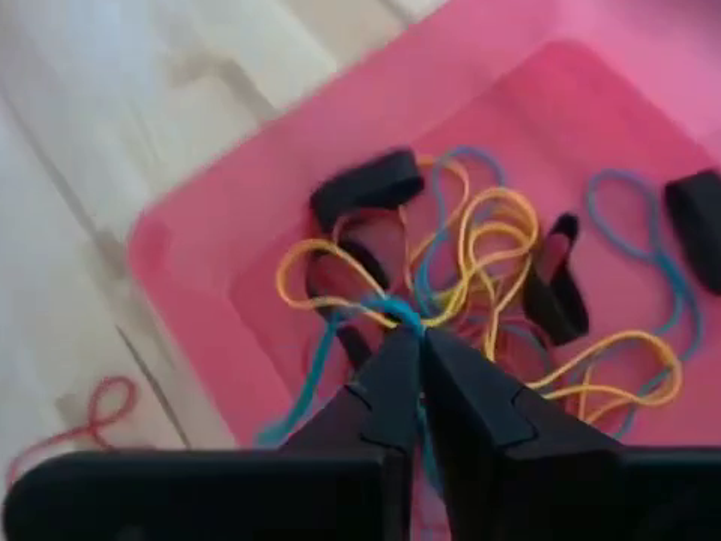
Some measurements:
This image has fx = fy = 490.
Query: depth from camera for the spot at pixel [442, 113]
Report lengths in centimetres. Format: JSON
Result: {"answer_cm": 25.8}
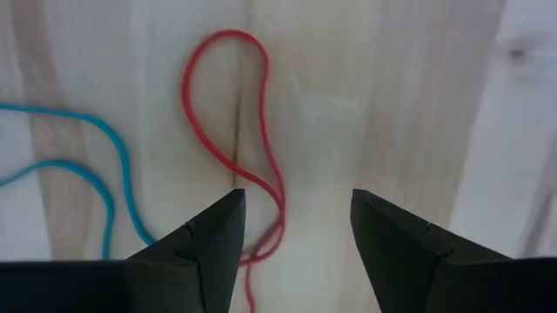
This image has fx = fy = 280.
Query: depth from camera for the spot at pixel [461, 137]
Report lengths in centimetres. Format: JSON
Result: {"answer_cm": 11.5}
